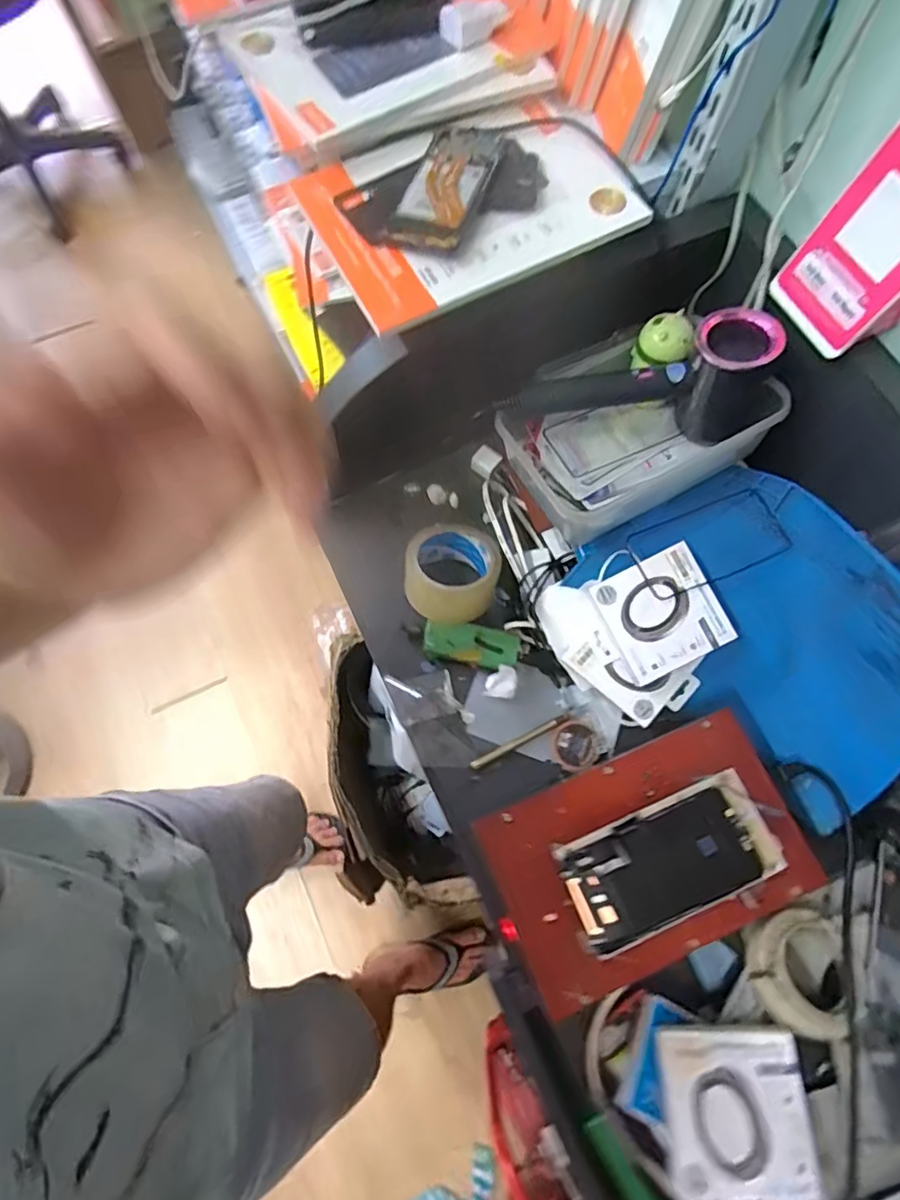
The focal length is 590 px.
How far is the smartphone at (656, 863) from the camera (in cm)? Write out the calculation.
Opposite edges: (573, 906), (764, 817)
True span across the line of sight ≈ 16.1 cm
Span in pixels = √((764 - 573)² + (906 - 817)²) = 211 px
Depth = focal length · true span / span in pixels = 590 · 16.1 / 211 = 45.0 cm
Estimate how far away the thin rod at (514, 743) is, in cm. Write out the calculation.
Opposite edges: (471, 768), (569, 718)
True span across the line of sight ≈ 11.5 cm
Span in pixels = √((569 - 471)² + (768 - 718)²) = 110 px
Depth = focal length · true span / span in pixels = 590 · 11.5 / 110 = 61.7 cm
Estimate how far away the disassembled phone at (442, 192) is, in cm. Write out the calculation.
Opposite edges: (366, 241), (532, 152)
True span across the line of sight ≈ 16.9 cm
Span in pixels = √((532 - 366)² + (241 - 152)²) = 188 px
Depth = focal length · true span / span in pixels = 590 · 16.9 / 188 = 53.0 cm
